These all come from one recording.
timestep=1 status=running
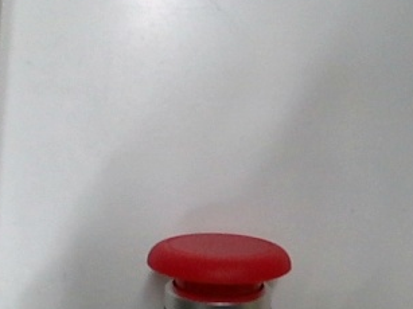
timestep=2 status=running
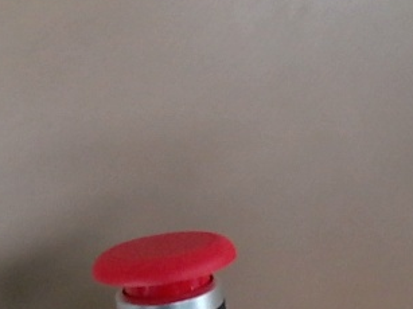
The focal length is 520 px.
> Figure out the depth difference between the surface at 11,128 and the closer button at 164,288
~0.272 meters.
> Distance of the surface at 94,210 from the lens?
~0.411 meters.
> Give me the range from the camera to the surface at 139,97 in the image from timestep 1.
~0.160 meters.
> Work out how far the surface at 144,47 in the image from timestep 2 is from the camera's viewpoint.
~0.394 meters.
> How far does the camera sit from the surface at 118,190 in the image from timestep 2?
~0.409 meters.
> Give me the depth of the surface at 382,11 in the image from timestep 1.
~0.162 meters.
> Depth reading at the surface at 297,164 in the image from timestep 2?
~0.410 meters.
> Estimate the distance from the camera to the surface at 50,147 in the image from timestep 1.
~0.158 meters.
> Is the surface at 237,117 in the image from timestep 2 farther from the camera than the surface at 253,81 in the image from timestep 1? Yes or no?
Yes.
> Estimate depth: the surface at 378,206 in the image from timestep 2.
~0.416 meters.
